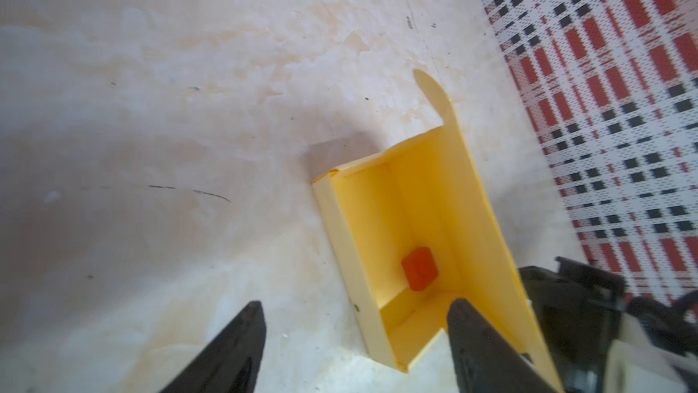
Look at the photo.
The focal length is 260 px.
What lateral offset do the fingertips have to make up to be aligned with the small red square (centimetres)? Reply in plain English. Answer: Close to 6.5 cm to the right.
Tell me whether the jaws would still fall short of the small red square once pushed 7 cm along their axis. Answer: yes
